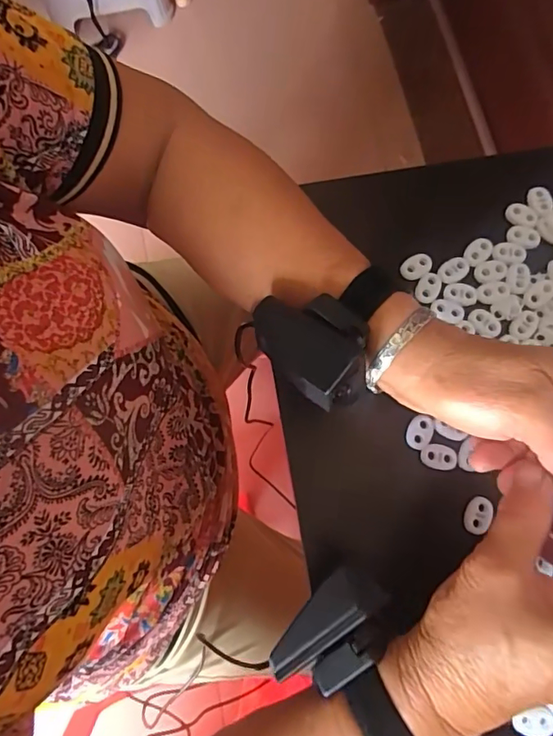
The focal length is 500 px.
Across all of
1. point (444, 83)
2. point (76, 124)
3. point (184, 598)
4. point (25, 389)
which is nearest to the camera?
point (25, 389)

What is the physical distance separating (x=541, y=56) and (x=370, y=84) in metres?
0.634

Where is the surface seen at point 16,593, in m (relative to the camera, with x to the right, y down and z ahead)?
(-0.110, 0.095, 0.213)

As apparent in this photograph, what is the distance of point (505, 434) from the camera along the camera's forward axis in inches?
9.38

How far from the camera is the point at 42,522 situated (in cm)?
22.8

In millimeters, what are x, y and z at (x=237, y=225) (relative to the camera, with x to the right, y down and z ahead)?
(-22, -82, 283)

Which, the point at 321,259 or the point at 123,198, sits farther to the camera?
the point at 123,198

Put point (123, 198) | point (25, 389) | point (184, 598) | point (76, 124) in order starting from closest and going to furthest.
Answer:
point (25, 389), point (76, 124), point (123, 198), point (184, 598)

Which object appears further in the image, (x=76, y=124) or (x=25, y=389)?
(x=76, y=124)

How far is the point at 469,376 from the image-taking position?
239 mm

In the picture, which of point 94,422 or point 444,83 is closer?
point 94,422

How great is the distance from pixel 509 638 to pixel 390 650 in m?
0.060

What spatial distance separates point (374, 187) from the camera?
37.1 cm

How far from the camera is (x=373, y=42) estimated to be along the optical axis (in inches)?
55.98

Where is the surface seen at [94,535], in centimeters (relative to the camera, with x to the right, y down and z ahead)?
(-9.0, 8.2, 24.8)

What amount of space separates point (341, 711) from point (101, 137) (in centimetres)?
32.2

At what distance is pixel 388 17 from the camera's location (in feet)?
4.355

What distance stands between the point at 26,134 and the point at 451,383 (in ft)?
0.786

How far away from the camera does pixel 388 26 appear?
1354mm

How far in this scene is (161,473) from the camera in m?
0.341

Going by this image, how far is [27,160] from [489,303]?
0.295 metres

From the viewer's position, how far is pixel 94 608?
0.817 feet

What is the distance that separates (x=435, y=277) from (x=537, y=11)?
994 millimetres
